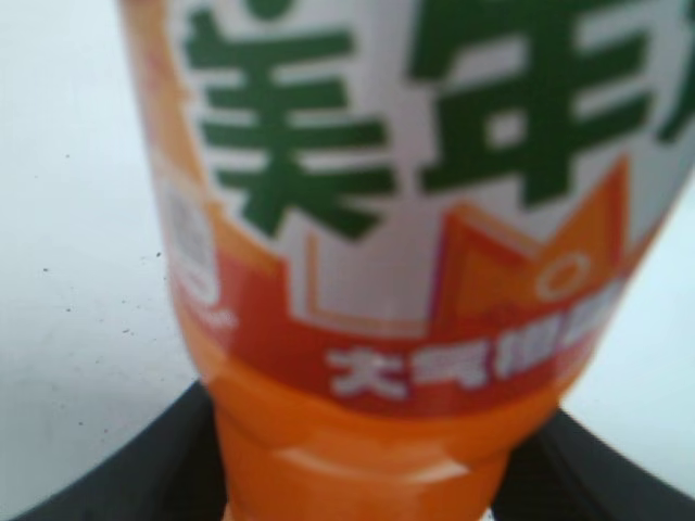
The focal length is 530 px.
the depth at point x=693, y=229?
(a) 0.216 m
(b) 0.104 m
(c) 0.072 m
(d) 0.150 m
(a)
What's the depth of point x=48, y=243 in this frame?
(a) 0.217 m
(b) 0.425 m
(a)
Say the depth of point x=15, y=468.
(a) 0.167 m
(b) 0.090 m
(a)
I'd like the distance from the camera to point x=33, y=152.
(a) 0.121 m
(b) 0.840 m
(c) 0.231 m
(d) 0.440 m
(c)
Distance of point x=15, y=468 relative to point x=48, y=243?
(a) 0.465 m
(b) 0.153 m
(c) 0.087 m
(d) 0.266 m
(c)
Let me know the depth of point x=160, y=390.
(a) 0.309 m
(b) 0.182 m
(b)
